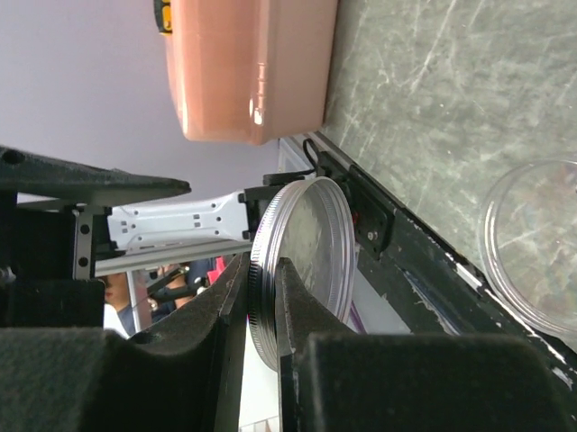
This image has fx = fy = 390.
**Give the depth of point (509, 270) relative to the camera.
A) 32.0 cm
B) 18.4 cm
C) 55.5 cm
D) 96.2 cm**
A

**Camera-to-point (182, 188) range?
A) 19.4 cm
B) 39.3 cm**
A

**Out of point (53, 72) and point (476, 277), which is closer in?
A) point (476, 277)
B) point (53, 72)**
A

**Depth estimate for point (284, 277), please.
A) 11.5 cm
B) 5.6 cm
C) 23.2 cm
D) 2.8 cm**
A

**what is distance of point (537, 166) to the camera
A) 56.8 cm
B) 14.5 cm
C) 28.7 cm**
C

